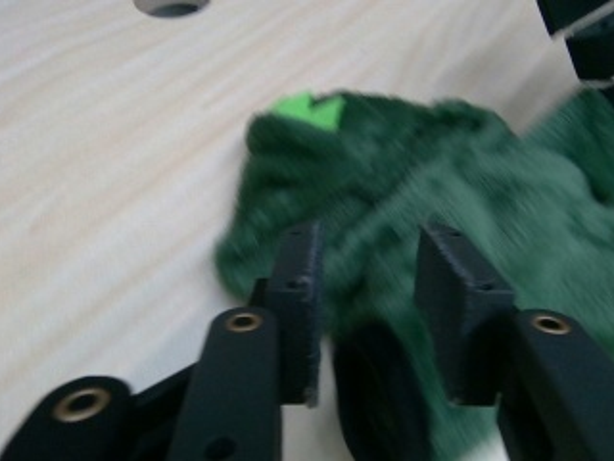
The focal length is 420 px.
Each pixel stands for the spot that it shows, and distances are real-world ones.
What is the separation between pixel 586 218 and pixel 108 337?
18.3 cm

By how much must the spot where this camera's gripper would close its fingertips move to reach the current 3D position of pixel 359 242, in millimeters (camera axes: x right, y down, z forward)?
(2, -3, 34)

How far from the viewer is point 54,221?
188 millimetres

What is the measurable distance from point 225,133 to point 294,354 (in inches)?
6.45

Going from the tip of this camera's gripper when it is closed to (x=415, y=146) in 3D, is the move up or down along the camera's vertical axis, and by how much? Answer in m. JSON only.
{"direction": "up", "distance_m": 0.042}

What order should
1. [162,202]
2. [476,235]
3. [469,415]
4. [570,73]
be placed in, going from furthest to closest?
[570,73] > [162,202] > [476,235] > [469,415]

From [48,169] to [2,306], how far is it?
6.8cm

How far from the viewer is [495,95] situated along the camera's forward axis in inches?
9.48

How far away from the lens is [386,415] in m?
0.099

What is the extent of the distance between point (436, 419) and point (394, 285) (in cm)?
3.9

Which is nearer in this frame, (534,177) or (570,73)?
(534,177)

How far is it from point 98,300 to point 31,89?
138mm

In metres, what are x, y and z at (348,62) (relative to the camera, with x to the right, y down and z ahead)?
(0.025, -0.102, 0.252)

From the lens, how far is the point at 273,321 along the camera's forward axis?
0.231 ft

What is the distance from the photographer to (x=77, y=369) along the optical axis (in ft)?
0.506

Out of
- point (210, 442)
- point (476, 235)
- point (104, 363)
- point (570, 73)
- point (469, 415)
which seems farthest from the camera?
point (570, 73)

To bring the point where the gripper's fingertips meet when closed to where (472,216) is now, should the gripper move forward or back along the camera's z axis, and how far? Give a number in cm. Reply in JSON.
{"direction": "forward", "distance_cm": 3.1}

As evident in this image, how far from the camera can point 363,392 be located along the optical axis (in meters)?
0.110

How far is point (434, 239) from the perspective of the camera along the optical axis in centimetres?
9.3

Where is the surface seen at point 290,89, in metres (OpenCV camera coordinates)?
(-0.009, -0.080, 0.237)

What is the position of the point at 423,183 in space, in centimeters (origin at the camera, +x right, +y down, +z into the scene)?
(4.4, -1.8, 15.3)

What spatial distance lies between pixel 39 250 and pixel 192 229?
62 millimetres

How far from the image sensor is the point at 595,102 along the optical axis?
0.163m

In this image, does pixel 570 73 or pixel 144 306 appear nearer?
pixel 144 306

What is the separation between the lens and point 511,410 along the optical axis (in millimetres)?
67

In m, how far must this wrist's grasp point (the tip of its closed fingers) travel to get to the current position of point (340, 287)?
0.034
